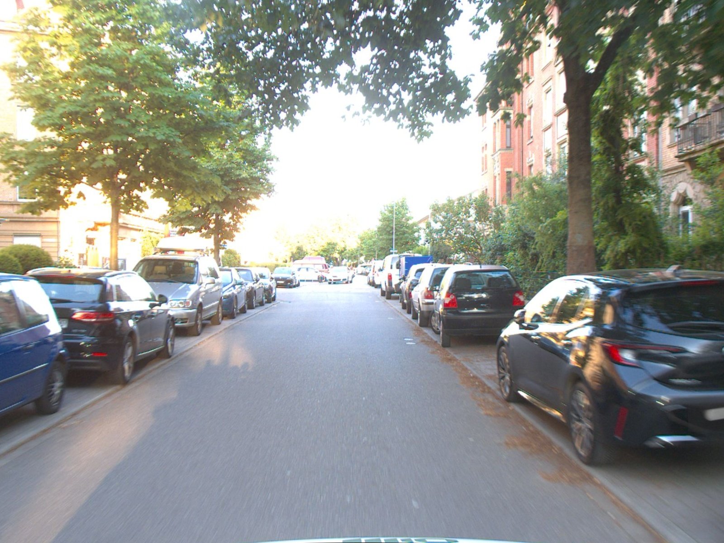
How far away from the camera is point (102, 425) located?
23.9ft

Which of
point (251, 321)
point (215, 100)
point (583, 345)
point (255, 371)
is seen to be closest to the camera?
point (583, 345)

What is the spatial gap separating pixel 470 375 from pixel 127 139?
9327 mm

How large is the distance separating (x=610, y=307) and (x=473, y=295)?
7892 mm

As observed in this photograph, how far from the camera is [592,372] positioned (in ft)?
18.0

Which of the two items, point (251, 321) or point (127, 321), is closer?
point (127, 321)

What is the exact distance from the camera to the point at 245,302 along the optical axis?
23.0 m

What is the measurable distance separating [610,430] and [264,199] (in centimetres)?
2937

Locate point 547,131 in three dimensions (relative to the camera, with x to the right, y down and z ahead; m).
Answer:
(10.64, -7.63, 41.91)

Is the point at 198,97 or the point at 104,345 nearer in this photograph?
the point at 104,345

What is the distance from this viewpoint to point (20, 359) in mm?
6774

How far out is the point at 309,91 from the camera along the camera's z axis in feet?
43.4

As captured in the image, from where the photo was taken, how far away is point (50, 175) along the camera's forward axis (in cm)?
1704

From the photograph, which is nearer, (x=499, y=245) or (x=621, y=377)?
(x=621, y=377)

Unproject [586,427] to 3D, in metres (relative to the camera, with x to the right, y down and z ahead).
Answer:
(1.77, 1.17, 5.78)

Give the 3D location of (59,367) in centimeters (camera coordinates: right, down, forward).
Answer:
(-320, 97, 772)

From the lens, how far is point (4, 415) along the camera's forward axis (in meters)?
6.52

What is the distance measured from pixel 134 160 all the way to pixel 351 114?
7188 millimetres

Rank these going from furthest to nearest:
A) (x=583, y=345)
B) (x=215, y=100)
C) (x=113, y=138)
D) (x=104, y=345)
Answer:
1. (x=113, y=138)
2. (x=215, y=100)
3. (x=104, y=345)
4. (x=583, y=345)

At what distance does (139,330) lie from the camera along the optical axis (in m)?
10.1

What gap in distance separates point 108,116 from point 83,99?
2.21 feet

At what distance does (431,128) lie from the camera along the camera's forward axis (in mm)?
14434

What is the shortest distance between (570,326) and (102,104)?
39.1 feet
